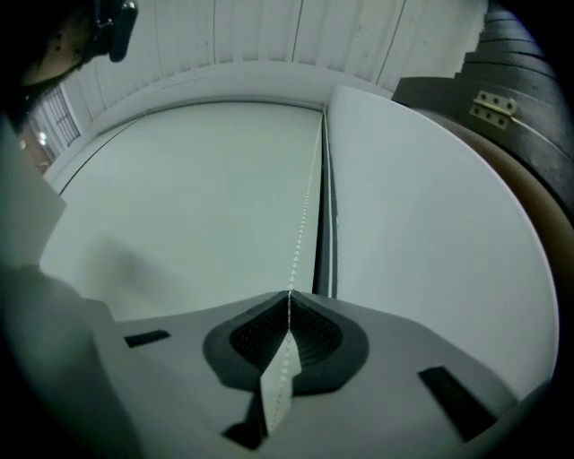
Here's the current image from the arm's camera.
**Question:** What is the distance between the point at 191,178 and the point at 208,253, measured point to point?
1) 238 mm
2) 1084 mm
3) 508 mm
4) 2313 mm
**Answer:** 1)

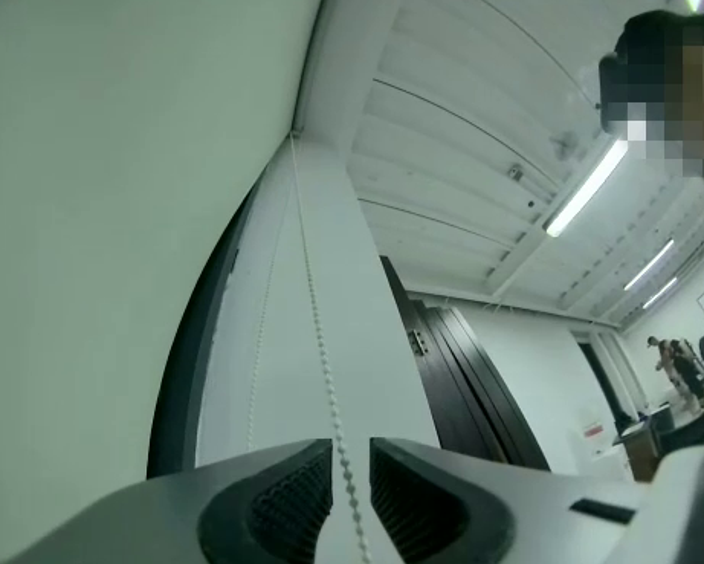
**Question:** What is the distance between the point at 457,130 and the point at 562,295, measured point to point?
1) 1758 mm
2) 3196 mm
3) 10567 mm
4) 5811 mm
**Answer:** 2)

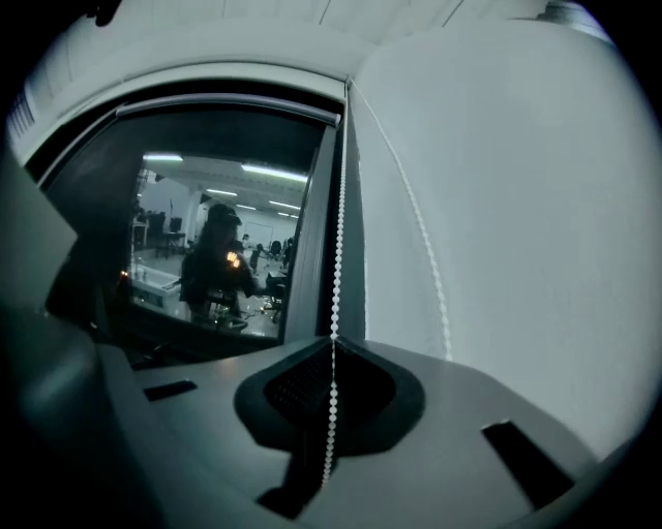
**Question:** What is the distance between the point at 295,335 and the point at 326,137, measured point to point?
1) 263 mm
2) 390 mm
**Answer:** 2)

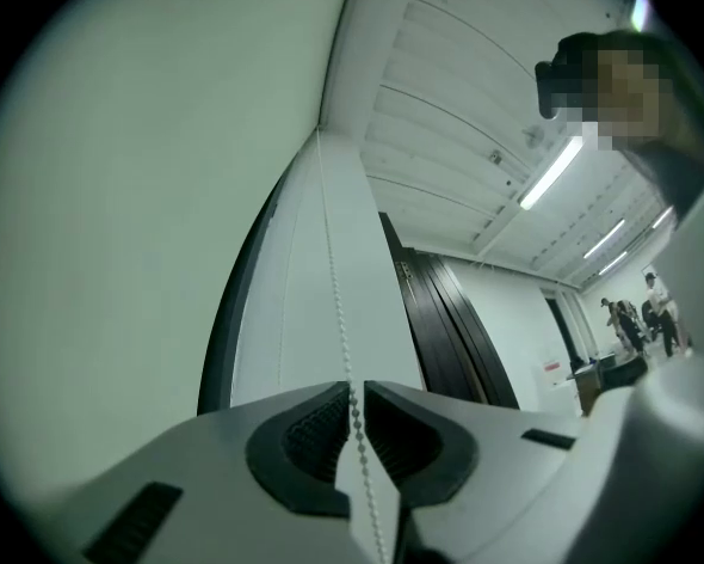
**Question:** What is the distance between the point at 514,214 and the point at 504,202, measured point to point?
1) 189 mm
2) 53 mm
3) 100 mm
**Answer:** 1)

